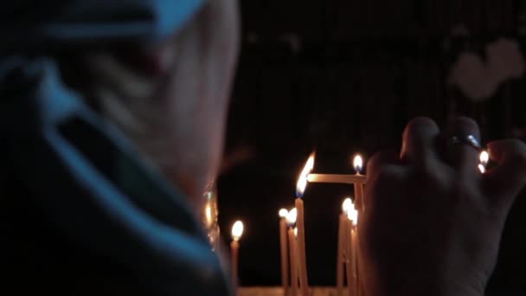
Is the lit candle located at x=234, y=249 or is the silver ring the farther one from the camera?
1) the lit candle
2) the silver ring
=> 1
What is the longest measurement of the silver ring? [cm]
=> 2 centimeters
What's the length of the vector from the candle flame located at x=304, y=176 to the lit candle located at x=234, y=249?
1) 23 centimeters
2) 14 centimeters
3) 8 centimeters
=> 2
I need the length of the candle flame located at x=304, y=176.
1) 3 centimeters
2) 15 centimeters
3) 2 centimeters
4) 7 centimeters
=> 1
